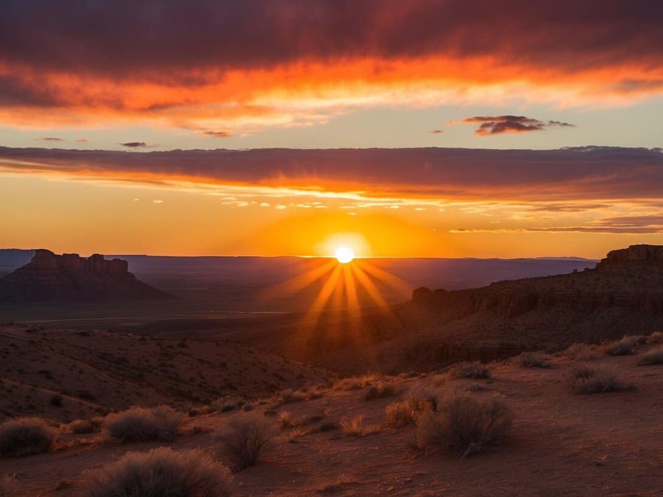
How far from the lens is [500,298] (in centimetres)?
7320

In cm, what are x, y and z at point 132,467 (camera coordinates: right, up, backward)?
(-274, -302, -901)

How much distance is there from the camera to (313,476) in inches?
450

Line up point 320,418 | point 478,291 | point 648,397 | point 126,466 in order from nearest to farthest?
point 126,466 < point 648,397 < point 320,418 < point 478,291

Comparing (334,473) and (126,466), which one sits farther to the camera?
(334,473)

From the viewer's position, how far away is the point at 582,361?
2078cm

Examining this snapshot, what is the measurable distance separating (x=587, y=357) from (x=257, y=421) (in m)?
13.0

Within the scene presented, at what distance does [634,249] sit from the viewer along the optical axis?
78.2 m

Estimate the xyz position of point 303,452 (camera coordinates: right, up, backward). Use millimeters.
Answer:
(-585, -4199, -13472)

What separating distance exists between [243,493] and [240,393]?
34.4 m

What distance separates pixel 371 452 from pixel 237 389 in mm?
34269

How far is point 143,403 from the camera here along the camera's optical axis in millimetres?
36281

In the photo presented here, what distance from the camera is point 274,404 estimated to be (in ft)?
70.3

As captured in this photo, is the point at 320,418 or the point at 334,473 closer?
the point at 334,473

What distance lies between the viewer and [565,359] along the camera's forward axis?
22295mm

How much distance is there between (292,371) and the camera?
53.9 metres

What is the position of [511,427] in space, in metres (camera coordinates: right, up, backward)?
(3.23, -3.21, -11.71)

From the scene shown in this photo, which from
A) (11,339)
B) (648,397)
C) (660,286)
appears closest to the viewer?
(648,397)

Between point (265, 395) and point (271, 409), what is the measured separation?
24.0 metres

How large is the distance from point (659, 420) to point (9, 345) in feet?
134

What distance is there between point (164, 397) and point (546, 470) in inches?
1296

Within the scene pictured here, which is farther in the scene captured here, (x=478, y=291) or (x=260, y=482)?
(x=478, y=291)

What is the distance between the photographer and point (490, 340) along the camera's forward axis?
59662 mm
